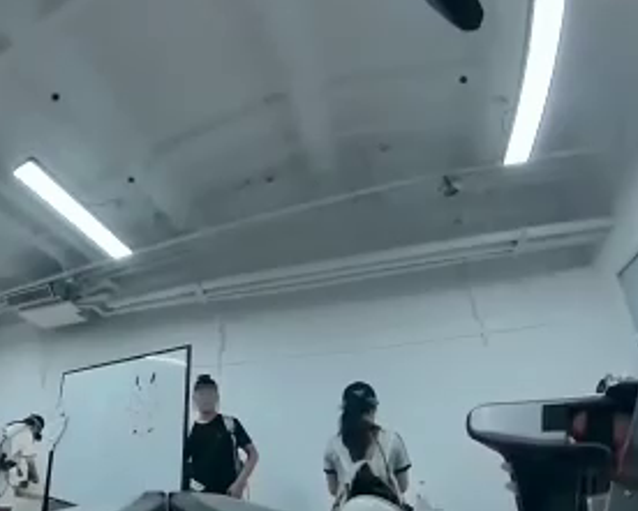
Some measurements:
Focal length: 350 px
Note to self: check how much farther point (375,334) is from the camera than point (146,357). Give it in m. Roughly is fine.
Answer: Approx. 1.9 meters
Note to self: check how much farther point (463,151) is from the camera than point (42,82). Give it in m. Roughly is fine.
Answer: Approx. 1.8 meters
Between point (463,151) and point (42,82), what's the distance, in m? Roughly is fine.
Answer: Approx. 3.9 meters
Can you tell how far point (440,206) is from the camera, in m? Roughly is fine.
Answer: Approx. 3.9 meters
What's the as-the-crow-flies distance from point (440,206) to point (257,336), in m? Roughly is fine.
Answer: Approx. 2.3 meters
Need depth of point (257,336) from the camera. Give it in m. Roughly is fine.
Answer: Approx. 3.6 meters
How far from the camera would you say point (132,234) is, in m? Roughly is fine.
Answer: Approx. 3.8 meters
